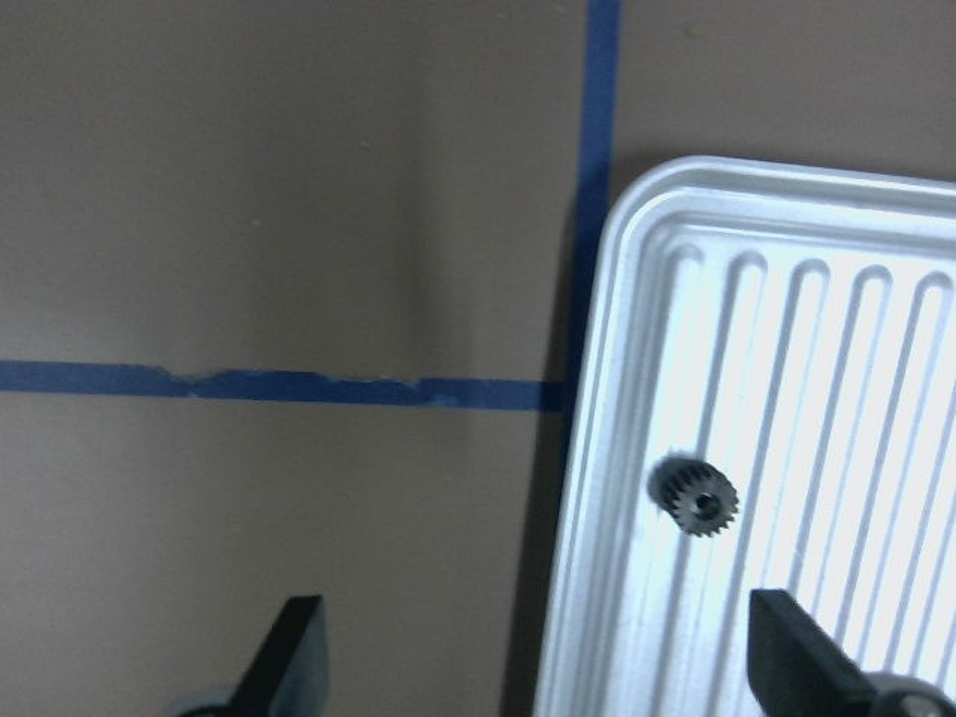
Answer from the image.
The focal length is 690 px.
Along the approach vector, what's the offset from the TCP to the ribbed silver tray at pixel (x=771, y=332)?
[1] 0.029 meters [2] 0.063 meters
2
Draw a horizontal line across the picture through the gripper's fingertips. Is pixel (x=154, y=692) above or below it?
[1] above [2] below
2
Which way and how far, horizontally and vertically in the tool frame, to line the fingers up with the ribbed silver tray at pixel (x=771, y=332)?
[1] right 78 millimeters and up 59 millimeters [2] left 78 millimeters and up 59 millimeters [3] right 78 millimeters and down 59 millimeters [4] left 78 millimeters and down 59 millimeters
1
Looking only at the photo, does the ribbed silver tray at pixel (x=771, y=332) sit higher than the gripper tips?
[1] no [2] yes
2
